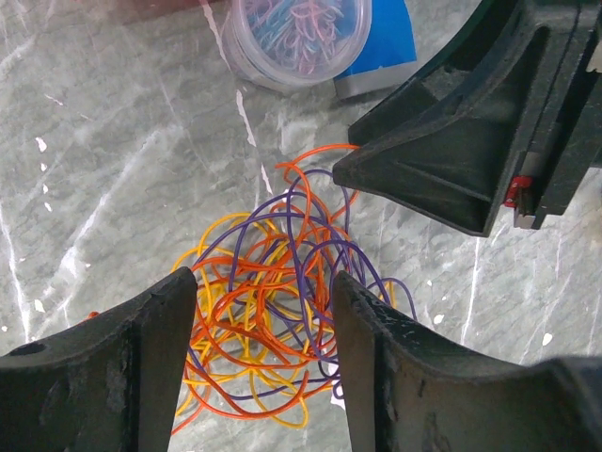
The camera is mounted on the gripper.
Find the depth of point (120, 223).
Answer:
It's roughly 20.9 cm from the lens.
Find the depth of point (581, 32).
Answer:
It's roughly 11.6 cm from the lens.
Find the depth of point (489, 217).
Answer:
It's roughly 17.9 cm from the lens.
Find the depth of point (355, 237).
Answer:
It's roughly 25.5 cm from the lens.
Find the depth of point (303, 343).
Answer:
It's roughly 25.4 cm from the lens.
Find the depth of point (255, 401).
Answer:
It's roughly 25.2 cm from the lens.
